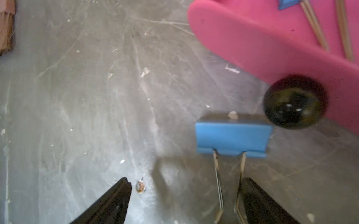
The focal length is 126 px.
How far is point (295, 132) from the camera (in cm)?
9.5
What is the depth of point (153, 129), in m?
0.121
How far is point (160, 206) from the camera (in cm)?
11.0
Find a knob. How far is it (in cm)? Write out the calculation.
Pixel: (295, 101)
Edges: (295, 75), (295, 129)
Size in the image = 129 - 75 = 54 px
Actual size ~ 2.9 cm
Depth = focal length * actual size / size in the image = 126 * 2.9 / 54 = 6.8 cm
